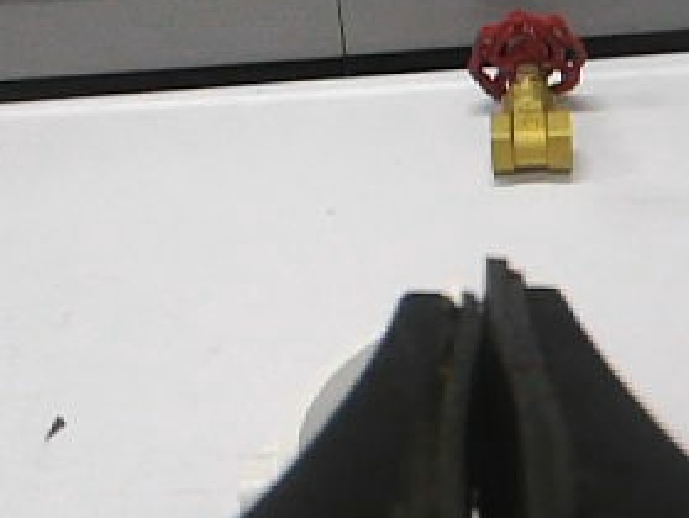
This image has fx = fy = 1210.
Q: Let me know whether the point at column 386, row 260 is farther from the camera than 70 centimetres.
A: nope
